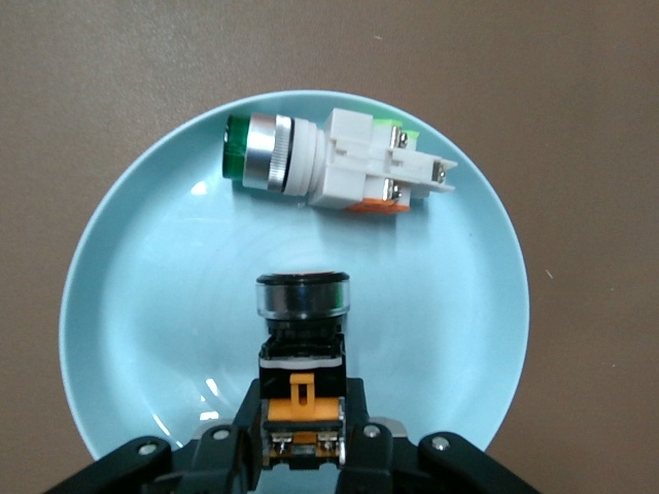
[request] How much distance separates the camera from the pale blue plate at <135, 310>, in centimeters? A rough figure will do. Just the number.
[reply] 15
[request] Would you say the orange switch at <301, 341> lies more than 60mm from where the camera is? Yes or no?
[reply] yes
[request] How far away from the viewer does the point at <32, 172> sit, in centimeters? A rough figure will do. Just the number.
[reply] 15
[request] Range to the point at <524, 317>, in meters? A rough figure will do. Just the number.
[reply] 0.18
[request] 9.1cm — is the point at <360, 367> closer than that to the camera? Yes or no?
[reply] no
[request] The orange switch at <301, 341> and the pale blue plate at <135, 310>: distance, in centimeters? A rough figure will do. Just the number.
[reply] 7
